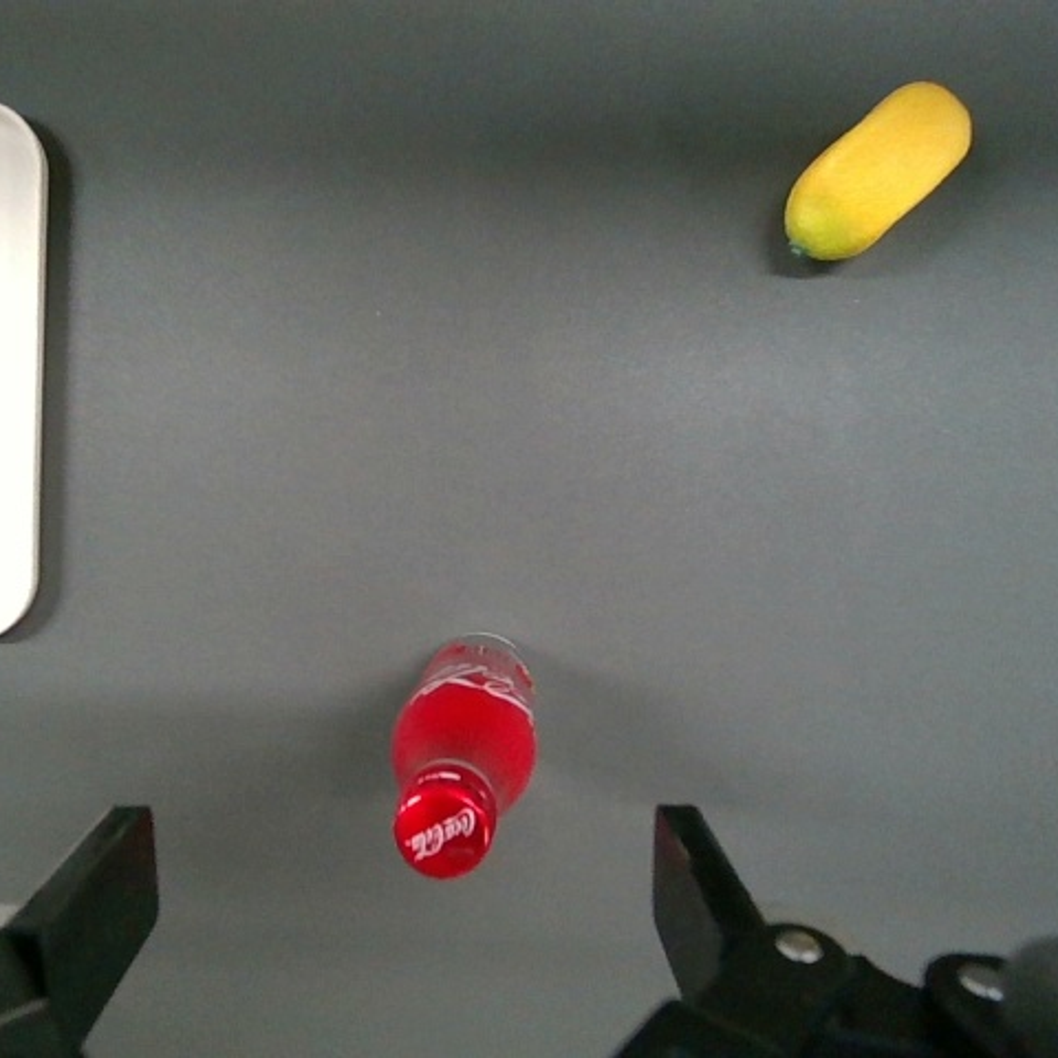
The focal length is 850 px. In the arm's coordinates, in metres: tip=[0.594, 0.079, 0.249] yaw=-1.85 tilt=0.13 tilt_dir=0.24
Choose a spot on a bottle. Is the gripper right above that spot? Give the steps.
Bottle: at (461, 761)
Going straight down, the gripper lands at: (456, 663)
Gap right in the image ≈ 0.007 m
Gap up in the image ≈ -0.015 m
Image right, in the arm's axes = (cos(yaw), sin(yaw)) = (cos(-1.85), sin(-1.85)) = (-0.276, -0.961)
Image up, in the arm's axes = (-sin(yaw), cos(yaw)) = (0.961, -0.276)
Move = gap right × image right + gap up × image up = 0.007 × (-0.276, -0.961) + (-0.015) × (0.961, -0.276) = (-0.016, -0.003) m
New position = tip + move = (0.594, 0.079) + (-0.016, -0.003) = (0.578, 0.076) m
Length of the move = √((-0.016)² + (-0.003)²) = 0.016 m
Lined up (within 0.02 m)? 0.016 < 0.02, so yes
